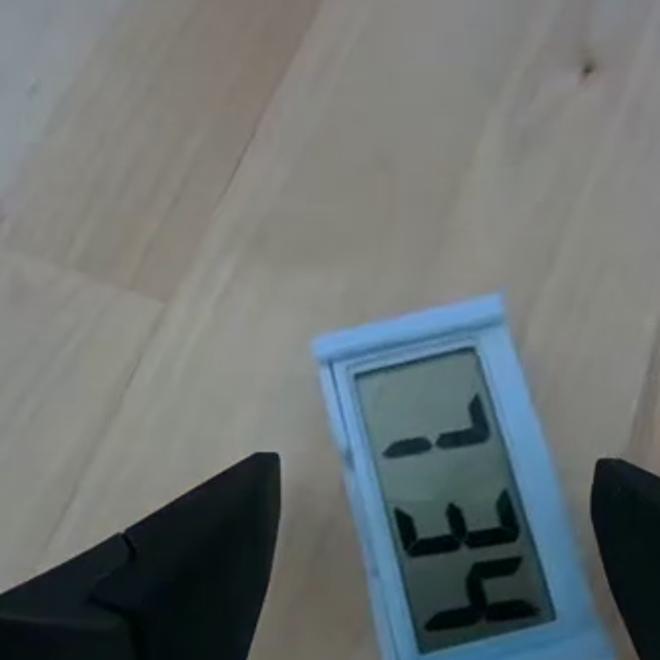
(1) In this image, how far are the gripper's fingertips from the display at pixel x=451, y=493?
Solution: 0.3 cm.
